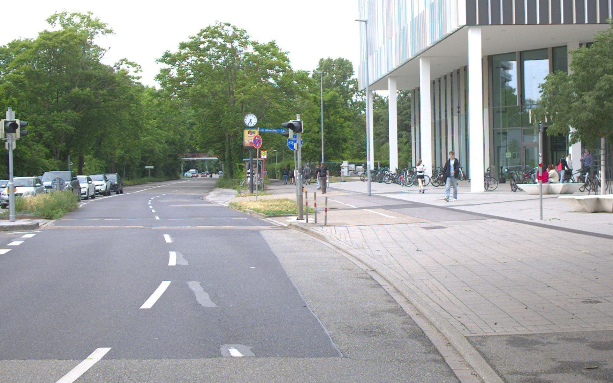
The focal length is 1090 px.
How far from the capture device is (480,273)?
15.3 m

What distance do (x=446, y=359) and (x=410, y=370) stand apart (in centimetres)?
66

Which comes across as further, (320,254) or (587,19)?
(587,19)

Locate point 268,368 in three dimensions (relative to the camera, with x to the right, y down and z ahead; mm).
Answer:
(-279, 1387, 8448)

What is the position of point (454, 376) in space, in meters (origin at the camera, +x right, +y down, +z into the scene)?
(1.13, 1.41, 8.23)

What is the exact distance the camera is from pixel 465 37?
59082 millimetres

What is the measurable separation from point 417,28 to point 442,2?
8582 millimetres

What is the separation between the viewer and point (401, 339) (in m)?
9.93

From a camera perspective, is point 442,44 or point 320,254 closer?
point 320,254

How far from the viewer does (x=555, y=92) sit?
124 ft

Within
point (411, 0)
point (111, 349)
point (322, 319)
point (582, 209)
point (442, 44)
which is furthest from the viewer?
point (411, 0)

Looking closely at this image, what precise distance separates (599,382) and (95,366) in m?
3.77

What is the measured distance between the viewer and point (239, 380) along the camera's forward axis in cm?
793

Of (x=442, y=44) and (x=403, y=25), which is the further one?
(x=403, y=25)

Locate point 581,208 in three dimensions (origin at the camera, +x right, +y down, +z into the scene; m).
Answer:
(7.53, 0.58, 29.75)

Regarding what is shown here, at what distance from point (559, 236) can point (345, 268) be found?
560 centimetres

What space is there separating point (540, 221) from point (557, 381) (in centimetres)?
1777

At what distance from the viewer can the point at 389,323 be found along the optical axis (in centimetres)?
1088

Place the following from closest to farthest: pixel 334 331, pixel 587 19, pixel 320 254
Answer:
pixel 334 331, pixel 320 254, pixel 587 19

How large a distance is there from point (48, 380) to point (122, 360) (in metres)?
1.08

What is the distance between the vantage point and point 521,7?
175ft

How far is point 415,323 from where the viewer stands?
10.9 m

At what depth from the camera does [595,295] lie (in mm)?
12219
